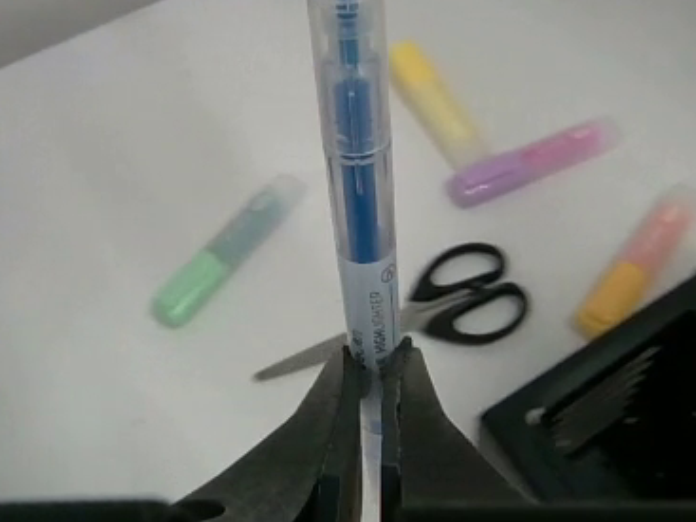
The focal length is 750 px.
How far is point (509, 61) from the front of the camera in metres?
0.528

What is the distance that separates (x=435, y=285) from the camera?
1.408 feet

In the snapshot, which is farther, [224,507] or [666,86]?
[666,86]

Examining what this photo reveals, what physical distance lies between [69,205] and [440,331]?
26.2 cm

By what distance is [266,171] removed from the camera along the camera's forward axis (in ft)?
1.637

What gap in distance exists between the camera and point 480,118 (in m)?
0.502

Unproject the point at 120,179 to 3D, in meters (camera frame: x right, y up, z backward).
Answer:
(-0.151, 0.054, -0.512)

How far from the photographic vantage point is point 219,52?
57.0 centimetres

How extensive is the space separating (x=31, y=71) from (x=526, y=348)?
427mm

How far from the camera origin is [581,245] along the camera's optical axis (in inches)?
17.17

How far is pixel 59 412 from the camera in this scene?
1.388ft

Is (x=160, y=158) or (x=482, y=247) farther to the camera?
(x=160, y=158)

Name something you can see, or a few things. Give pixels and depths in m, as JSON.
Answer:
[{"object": "scissors", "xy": [442, 298], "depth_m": 0.424}, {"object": "green highlighter", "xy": [215, 264], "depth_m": 0.444}, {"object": "blue-grey pen", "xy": [351, 188], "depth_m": 0.112}]

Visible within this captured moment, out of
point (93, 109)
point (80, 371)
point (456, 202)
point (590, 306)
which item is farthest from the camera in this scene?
point (93, 109)

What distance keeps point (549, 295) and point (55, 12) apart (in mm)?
460

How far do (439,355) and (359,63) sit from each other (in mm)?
325

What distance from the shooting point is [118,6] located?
2.112 ft

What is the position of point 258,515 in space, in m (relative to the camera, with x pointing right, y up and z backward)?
(-0.008, -0.024, -0.071)
